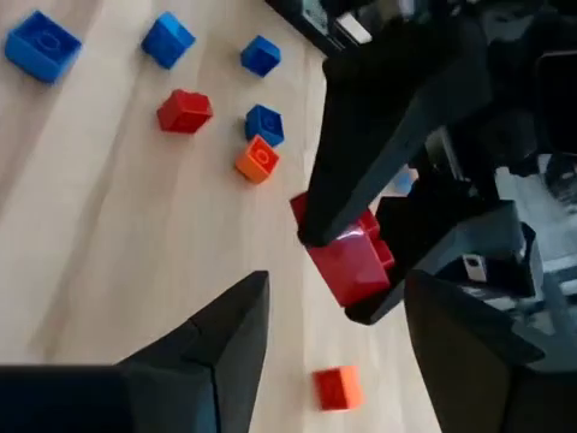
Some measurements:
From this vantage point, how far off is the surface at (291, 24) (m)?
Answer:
Around 0.544 m.
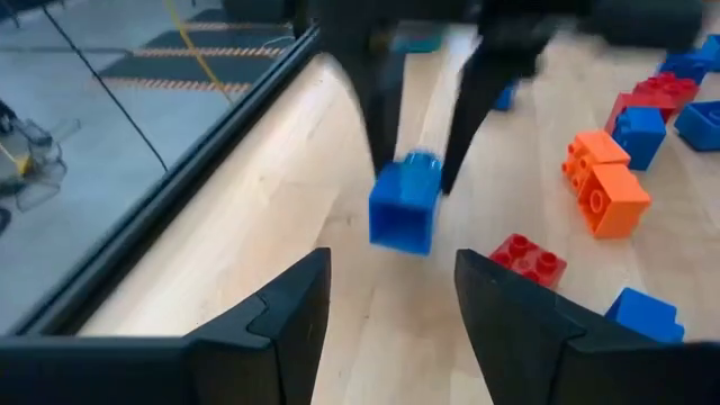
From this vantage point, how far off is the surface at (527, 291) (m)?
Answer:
Around 0.076 m.
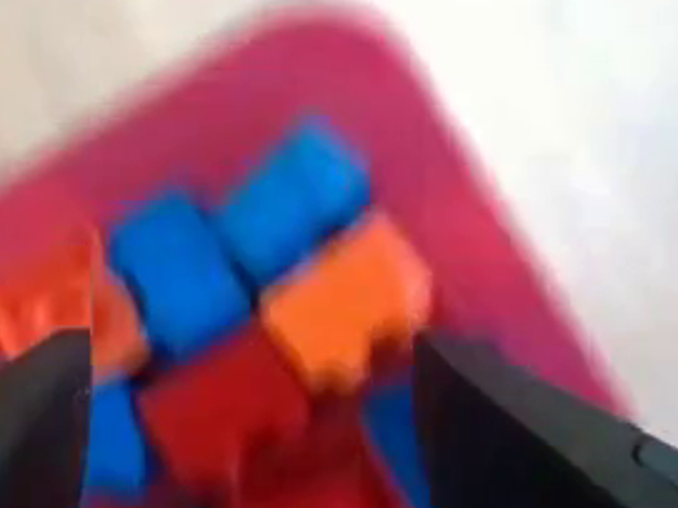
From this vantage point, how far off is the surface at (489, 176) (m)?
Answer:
Around 0.202 m.
